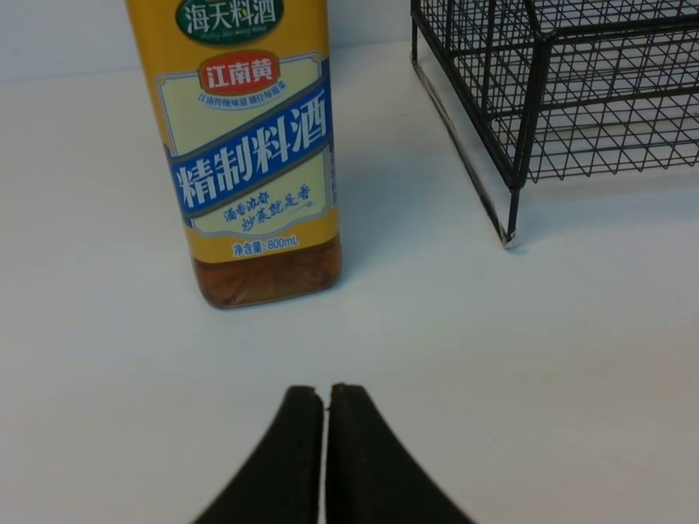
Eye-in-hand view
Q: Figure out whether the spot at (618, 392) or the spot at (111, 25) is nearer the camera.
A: the spot at (618, 392)
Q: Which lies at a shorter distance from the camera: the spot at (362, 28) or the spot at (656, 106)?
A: the spot at (656, 106)
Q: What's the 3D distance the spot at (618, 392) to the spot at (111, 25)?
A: 466 mm
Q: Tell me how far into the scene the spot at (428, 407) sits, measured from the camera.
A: 285 mm
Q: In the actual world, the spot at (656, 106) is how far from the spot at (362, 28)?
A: 239 mm
